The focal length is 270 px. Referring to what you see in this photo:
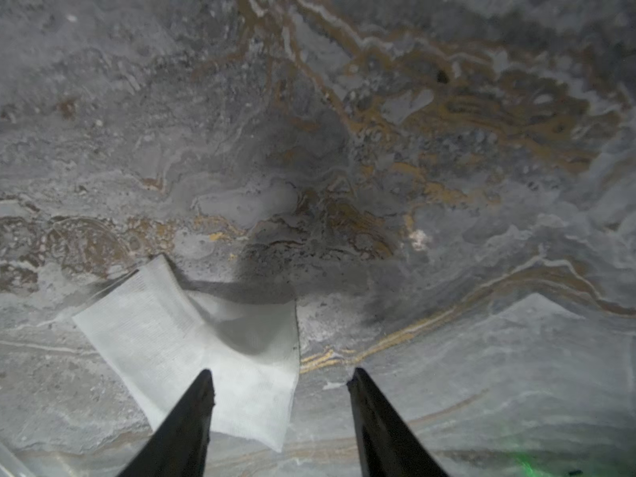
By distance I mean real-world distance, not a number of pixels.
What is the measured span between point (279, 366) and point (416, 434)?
2.91 inches

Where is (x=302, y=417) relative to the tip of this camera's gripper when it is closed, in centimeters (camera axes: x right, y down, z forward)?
(0.3, 3.4, 3.9)

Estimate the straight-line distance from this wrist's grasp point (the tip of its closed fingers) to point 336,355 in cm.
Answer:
3.3

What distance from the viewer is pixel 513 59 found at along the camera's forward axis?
0.291ft

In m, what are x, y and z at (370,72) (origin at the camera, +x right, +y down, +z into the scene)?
(0.016, -0.050, 0.088)

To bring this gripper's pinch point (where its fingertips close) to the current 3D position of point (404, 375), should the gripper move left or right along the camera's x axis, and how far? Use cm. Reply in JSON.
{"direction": "right", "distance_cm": 4.9}

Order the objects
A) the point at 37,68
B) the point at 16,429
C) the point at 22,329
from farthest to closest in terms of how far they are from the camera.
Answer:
the point at 16,429 > the point at 22,329 > the point at 37,68

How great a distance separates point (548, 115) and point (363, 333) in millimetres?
95

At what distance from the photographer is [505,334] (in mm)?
119

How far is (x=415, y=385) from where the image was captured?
5.03 inches

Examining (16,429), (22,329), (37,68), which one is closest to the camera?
(37,68)

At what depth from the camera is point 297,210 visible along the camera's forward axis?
102 millimetres

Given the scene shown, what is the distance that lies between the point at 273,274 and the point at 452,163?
7.6cm

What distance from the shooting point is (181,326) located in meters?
0.12

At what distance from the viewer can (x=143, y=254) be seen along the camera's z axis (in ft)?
0.35

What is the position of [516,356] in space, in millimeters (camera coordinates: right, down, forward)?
(81, 46, 123)

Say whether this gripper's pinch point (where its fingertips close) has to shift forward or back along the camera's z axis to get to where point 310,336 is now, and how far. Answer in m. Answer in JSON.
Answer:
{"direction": "forward", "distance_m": 0.024}

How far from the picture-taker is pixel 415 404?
131mm

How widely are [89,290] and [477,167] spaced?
16.6cm

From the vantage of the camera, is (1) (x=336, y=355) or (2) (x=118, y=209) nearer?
(2) (x=118, y=209)

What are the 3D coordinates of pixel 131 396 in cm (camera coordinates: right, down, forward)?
(-9.9, 7.8, 13.1)

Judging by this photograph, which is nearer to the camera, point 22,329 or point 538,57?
point 538,57

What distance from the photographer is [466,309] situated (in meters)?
0.12

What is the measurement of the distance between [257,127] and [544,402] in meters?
0.16

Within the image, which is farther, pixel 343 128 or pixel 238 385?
pixel 238 385

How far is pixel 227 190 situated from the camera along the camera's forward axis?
9.8 centimetres

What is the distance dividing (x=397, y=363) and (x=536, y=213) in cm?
7.5
